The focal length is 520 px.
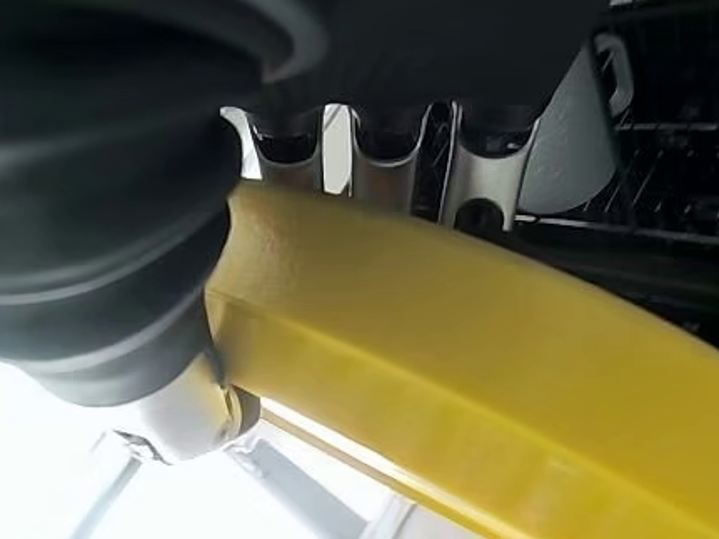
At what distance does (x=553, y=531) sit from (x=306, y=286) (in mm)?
64

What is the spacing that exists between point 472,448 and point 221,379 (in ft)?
0.159

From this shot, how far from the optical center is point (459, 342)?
9.3 cm

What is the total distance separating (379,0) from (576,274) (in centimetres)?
35.0

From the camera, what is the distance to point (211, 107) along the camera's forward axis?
59 mm

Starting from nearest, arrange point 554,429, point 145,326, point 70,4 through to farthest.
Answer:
point 70,4, point 145,326, point 554,429

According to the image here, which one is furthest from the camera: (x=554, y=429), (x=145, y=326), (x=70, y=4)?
(x=554, y=429)

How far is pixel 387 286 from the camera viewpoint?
0.314ft

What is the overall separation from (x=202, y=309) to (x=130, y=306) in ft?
0.065

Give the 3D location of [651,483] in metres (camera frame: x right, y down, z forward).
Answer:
(0.049, 0.036, 0.088)

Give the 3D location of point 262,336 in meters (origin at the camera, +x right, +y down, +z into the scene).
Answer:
(-0.018, 0.013, 0.096)

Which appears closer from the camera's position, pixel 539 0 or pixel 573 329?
pixel 539 0

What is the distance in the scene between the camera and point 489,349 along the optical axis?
9.3 centimetres

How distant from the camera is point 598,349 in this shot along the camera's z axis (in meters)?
0.096

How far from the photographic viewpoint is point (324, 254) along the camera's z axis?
0.324ft

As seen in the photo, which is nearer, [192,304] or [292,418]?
[192,304]

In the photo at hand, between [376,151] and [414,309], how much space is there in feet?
0.176

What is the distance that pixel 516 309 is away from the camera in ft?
0.318

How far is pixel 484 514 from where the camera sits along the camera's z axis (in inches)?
3.88

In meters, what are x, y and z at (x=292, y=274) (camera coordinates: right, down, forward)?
(-0.012, 0.001, 0.097)

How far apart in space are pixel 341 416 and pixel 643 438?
0.052m

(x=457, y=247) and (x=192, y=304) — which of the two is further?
(x=457, y=247)

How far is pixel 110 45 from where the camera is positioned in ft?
0.156
